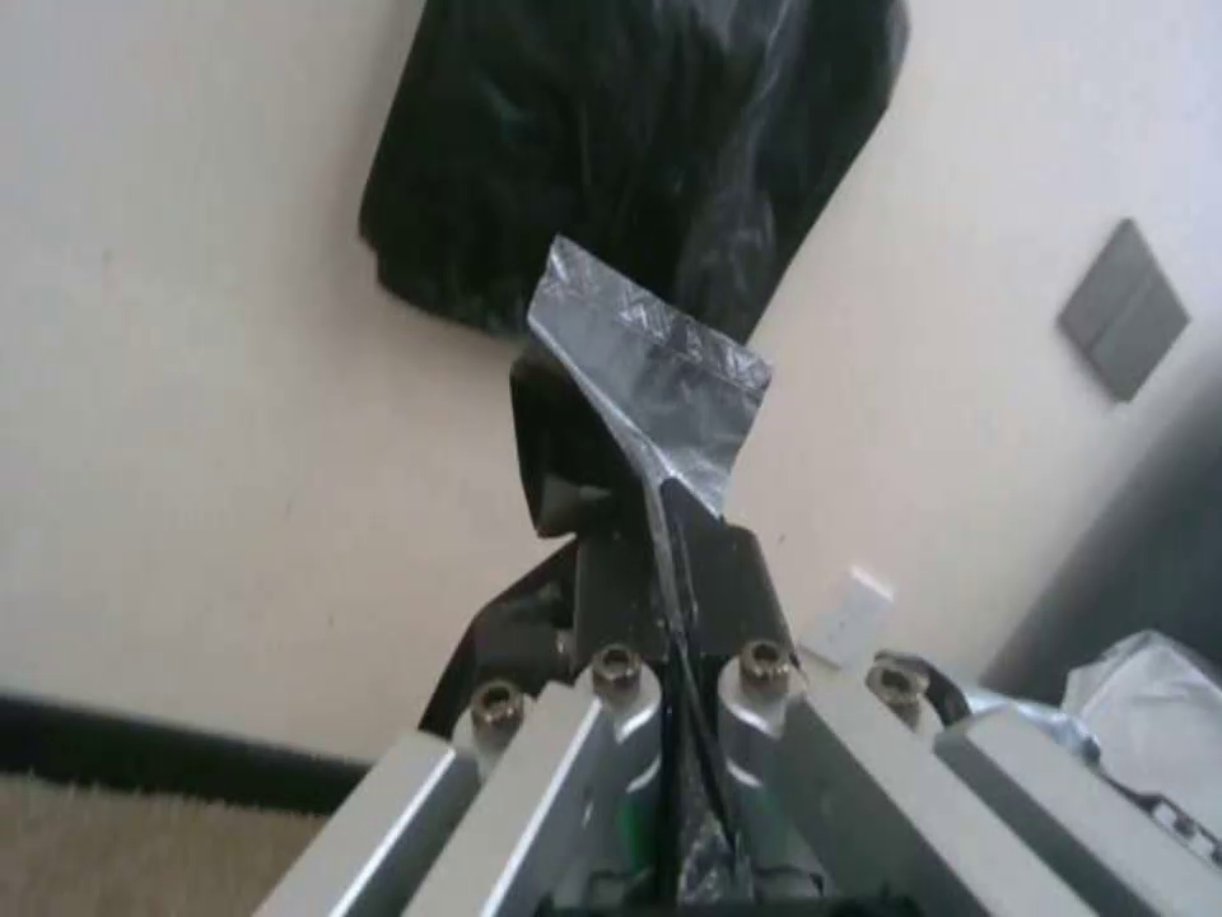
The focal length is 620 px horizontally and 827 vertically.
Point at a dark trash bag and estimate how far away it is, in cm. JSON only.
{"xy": [749, 144], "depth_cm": 27.8}
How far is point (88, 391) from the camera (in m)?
0.379
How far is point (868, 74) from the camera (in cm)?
27.1
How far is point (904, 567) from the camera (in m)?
0.497
